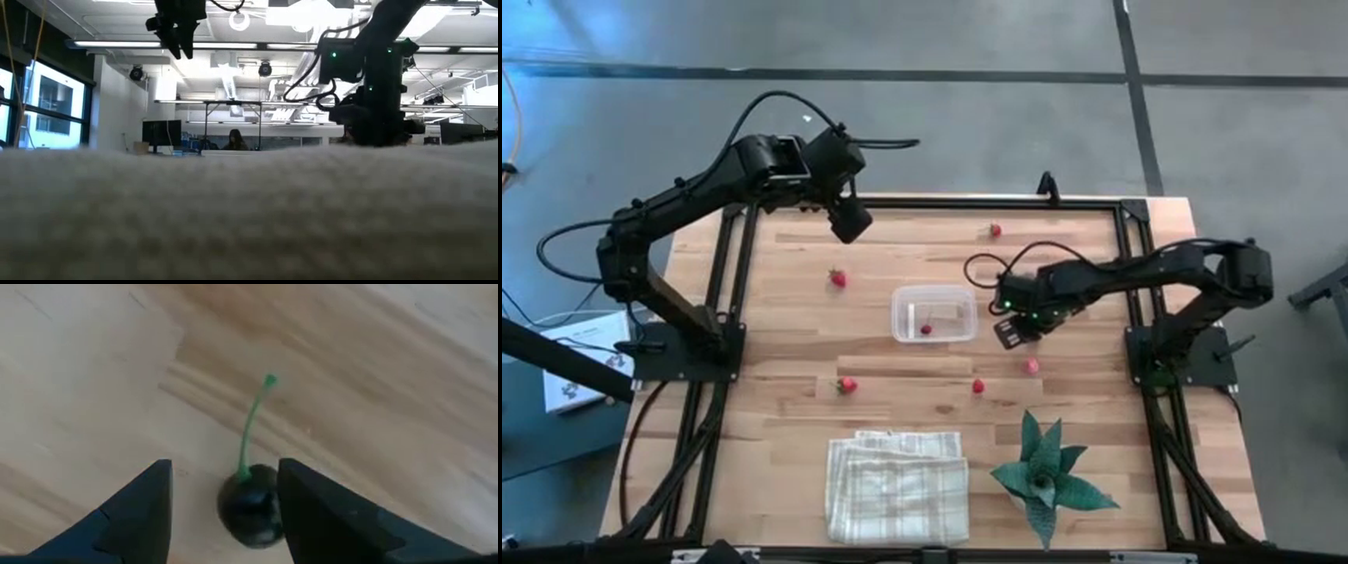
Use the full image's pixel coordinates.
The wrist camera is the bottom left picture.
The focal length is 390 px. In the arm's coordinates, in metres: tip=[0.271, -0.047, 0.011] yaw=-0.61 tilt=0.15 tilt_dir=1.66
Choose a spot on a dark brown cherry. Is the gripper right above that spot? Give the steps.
Dark brown cherry: at (252, 509)
Going straight down, the gripper lands at: (231, 446)
Error right in the image ≈ 0.007 m
Error up in the image ≈ -0.018 m
Image right, in the arm's axes = (cos(yaw), sin(yaw)) = (cos(-0.61), sin(-0.61)) = (0.820, -0.573)
Image up, in the arm's axes = (-sin(yaw), cos(yaw)) = (0.573, 0.820)
Move = error right × image right + error up × image up = 0.007 × (0.820, -0.573) + (-0.018) × (0.573, 0.820) = (-0.005, -0.019) m
Goal = tip + move = (0.271, -0.047) + (-0.005, -0.019) = (0.266, -0.066) m
Length of the move = √((-0.005)² + (-0.019)²) = 0.01965 m
Lined up (within 0.02 m)? 0.01965 < 0.02, so yes
